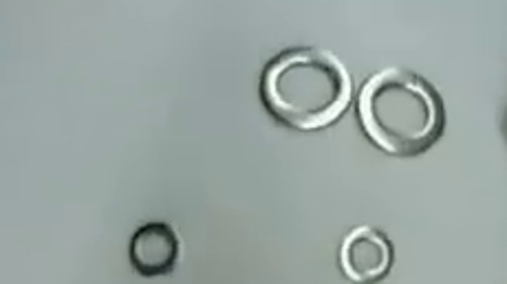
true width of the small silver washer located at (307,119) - 3cm
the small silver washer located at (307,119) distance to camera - 17cm
